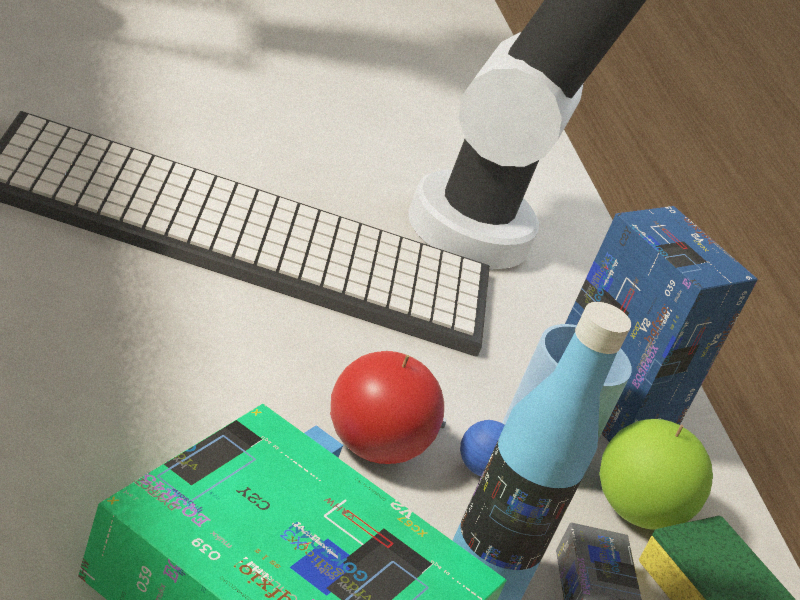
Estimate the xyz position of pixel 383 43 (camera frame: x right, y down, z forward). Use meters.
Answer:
(-0.018, -0.285, 1.745)

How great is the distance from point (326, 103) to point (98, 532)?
0.732 metres

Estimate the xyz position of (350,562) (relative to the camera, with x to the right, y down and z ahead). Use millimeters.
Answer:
(-30, 161, 962)

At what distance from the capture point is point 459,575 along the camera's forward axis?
3.225ft

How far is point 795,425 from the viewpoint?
2.789 metres

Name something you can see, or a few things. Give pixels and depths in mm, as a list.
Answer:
- keyboard (243,232): 1318 mm

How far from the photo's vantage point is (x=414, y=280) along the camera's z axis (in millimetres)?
1341

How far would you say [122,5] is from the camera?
162.0 cm

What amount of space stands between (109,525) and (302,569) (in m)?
0.118

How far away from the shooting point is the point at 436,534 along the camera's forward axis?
1008mm

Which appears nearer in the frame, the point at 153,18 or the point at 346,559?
the point at 346,559

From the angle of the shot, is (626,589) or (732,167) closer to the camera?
(626,589)

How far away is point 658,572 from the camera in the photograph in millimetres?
1134

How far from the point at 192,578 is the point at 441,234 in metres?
0.563

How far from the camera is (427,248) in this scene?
4.543ft

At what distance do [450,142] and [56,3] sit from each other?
420 mm

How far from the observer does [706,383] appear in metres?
2.810

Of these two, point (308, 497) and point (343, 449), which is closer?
point (308, 497)
